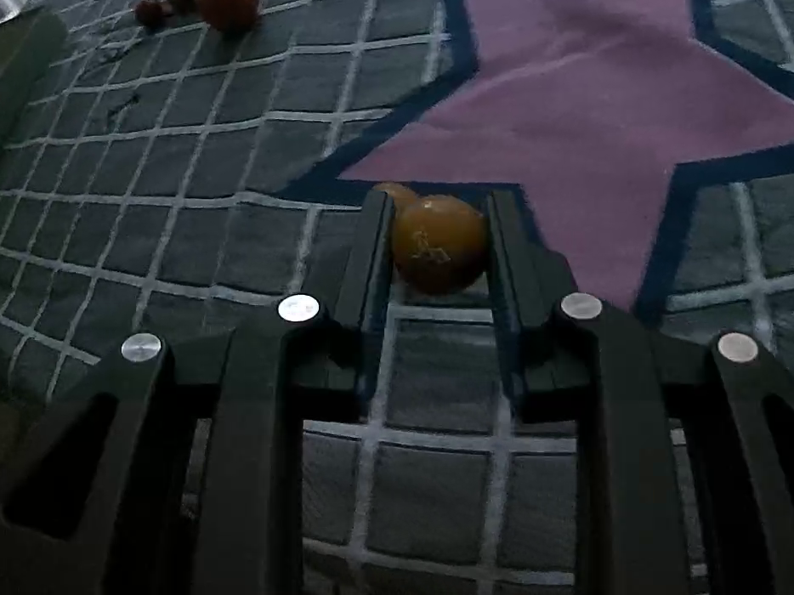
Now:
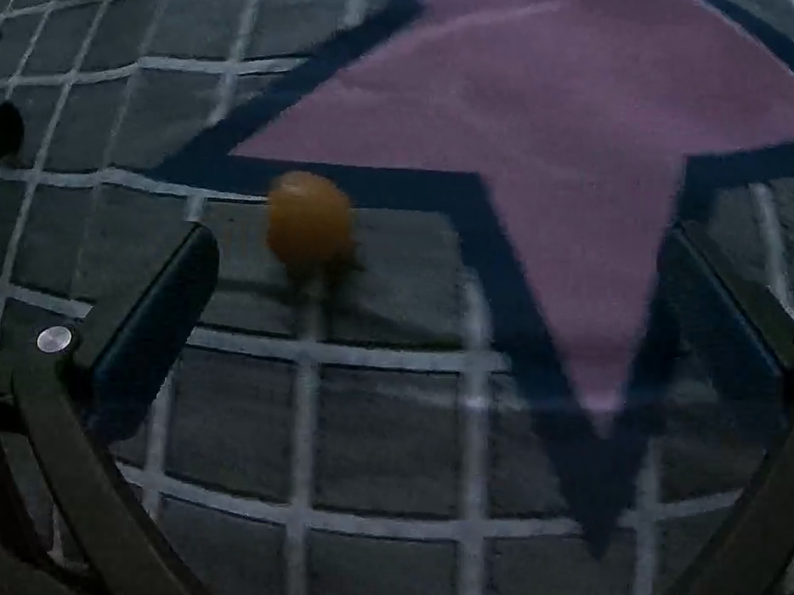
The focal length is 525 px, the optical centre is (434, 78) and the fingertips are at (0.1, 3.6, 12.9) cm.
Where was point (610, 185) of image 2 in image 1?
[618, 188]
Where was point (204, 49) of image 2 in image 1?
[316, 104]
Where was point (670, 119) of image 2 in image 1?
[666, 136]
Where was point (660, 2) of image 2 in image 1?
[665, 47]
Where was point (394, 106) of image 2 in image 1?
[459, 138]
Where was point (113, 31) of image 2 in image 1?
[240, 92]
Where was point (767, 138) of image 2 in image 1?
[747, 146]
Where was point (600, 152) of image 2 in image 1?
[610, 164]
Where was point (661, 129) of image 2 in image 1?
[659, 144]
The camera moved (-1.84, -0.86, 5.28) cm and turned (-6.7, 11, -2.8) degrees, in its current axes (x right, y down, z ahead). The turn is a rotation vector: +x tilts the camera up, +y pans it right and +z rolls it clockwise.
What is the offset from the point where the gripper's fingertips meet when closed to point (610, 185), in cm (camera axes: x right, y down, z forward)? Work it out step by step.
In image 1: (618, 188)
Lens distortion: small
With the camera's turn undone = (618, 188) rotated by (6.7, -11, 2.8) degrees = (505, 127)
Shift in x = 505 - 610 = -105 px
Pixels from centre = 505 - 434 = 71 px
Depth = (focal length * move right - pixels from centre * move ahead) / shift = (525 * (-1.84) - 71 * 5.28) / (-105) = (-966 - 374.88) / (-105) = -1340.88 / (-105) = 12.8 cm
Right of the camera: about 4.5 cm
Down from the camera: about 2.8 cm
From the fingertips = (right, down, depth) - fingertips = (4.5, 2.8, 12.8) - (0.1, 3.6, 12.9) = (4.4, -0.8, -0.1) cm
Between the fingers? maybe
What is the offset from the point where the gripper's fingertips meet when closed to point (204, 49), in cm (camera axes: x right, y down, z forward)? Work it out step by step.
In image 1: (316, 104)
Lens distortion: too large to triangulate
Estimated depth: about 17.0 cm
Right of the camera: about -8.0 cm
Down from the camera: about -1.0 cm
From the fingertips = (right, down, depth) - fingertips = (-8.0, -1.0, 17.0) - (0.1, 3.6, 12.9) = (-8.1, -4.6, 4.1) cm
Between the fingers? no
